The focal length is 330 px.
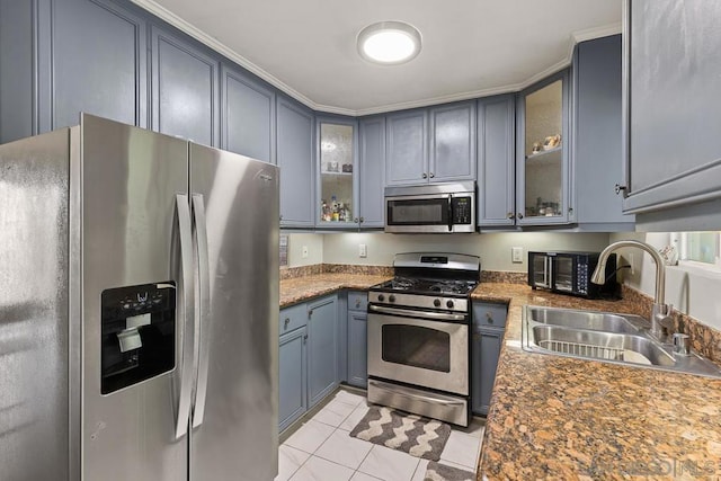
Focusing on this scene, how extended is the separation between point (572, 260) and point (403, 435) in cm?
155

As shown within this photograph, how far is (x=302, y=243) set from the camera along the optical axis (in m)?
3.13

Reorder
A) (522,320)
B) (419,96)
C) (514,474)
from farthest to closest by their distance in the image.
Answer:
(419,96) > (522,320) > (514,474)

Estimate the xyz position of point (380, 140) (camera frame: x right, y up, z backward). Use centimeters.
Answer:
(17, 86, -285)

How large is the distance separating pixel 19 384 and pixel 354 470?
5.10 feet

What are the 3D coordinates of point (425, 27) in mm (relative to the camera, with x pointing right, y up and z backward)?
(336, 1105, -1729)

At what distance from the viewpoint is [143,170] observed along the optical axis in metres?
1.04

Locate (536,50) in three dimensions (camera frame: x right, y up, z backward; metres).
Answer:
(1.04, 1.12, -1.96)

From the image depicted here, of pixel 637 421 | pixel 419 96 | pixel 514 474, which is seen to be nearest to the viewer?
pixel 514 474

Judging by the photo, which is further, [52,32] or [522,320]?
[522,320]

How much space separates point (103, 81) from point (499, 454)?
1.84 m

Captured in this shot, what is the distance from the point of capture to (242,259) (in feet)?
4.66

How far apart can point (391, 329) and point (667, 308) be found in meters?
1.57

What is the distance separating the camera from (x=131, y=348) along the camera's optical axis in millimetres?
1031

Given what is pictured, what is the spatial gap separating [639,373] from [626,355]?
0.47m

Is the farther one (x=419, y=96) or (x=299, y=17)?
(x=419, y=96)

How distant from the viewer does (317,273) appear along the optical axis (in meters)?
3.31

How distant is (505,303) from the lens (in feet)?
7.20

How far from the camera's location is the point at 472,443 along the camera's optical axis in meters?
2.11

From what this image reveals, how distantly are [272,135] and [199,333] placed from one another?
1.56 meters

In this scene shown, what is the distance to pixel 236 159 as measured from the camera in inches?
54.4

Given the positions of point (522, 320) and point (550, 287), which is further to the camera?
point (550, 287)

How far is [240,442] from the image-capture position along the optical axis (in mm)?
1437
